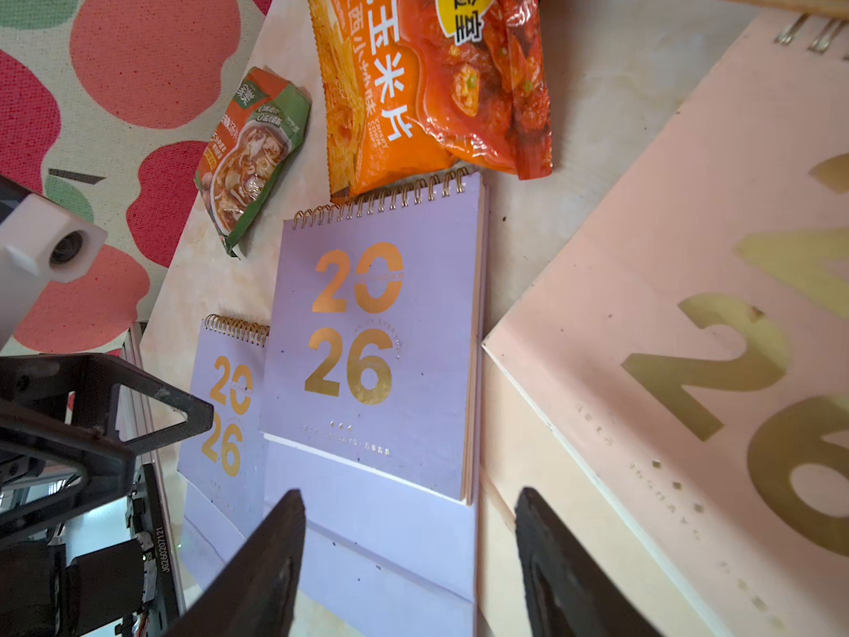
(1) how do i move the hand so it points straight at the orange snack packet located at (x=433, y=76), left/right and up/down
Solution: right by 0.010 meters, up by 0.102 meters
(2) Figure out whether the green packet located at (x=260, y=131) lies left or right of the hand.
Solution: left
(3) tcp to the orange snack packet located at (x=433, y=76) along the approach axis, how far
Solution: about 0.114 meters
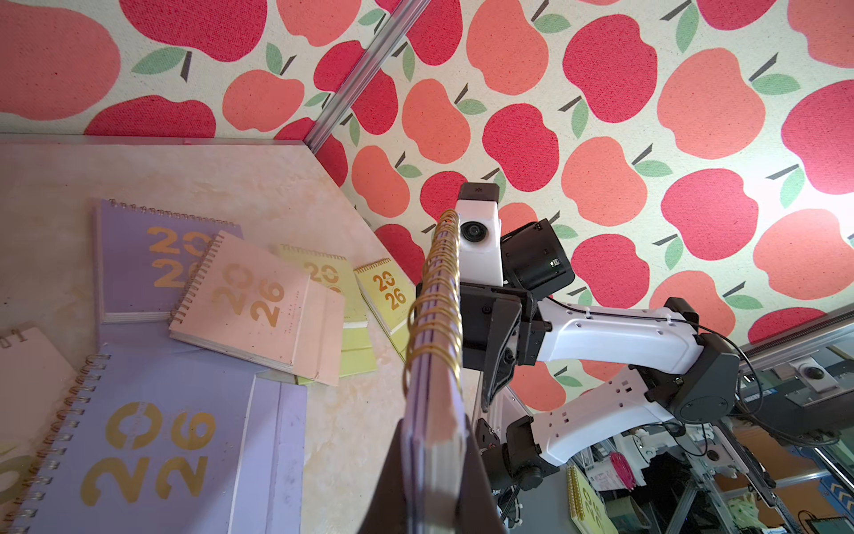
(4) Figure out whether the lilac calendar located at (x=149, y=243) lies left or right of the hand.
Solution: left
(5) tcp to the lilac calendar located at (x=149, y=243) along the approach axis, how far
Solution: about 0.258 meters
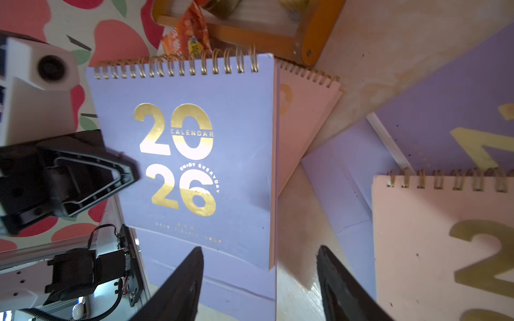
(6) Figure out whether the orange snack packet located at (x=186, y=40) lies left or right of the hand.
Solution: left
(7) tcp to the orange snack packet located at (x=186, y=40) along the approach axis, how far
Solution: about 0.269 meters
